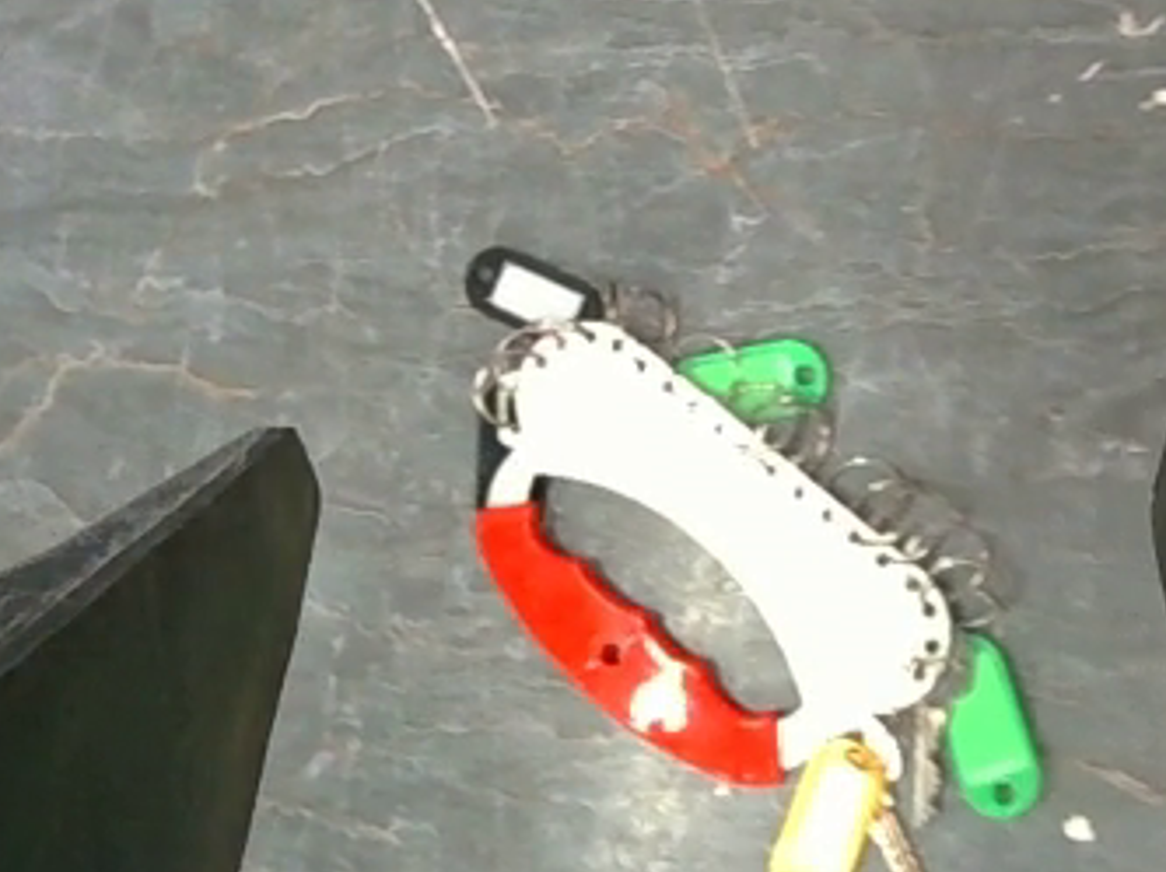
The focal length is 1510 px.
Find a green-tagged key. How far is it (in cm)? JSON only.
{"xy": [989, 737], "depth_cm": 40.2}
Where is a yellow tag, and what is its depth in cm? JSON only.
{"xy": [845, 789], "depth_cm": 41.2}
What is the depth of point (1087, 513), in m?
0.415
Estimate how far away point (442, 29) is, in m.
0.505
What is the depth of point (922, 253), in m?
0.445
